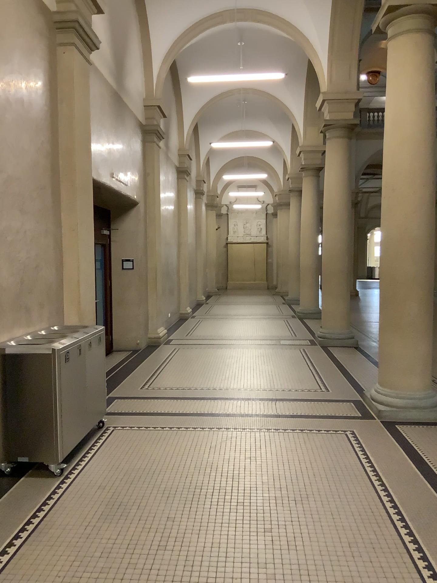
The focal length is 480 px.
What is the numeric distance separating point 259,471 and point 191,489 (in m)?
0.58

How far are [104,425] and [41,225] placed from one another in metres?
2.03

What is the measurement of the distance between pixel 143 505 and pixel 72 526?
466 mm

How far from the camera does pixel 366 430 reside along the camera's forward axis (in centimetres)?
455

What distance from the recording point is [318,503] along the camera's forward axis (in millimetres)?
3234

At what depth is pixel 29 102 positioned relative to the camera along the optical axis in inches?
168

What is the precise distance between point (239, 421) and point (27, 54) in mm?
3897

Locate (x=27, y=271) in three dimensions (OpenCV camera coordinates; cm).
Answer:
(-172, -13, 437)

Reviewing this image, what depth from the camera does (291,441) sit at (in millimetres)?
4305

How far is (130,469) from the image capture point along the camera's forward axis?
3775 millimetres

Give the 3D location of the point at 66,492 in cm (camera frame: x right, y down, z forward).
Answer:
(-107, 146, 343)

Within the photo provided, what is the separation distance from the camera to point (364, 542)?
280 centimetres

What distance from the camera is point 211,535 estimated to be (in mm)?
2885

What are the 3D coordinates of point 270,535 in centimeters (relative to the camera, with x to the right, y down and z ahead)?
(32, 149, 288)

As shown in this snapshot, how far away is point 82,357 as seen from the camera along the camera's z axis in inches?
162

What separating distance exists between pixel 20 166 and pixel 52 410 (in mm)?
2096

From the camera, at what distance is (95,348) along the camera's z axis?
4320 mm
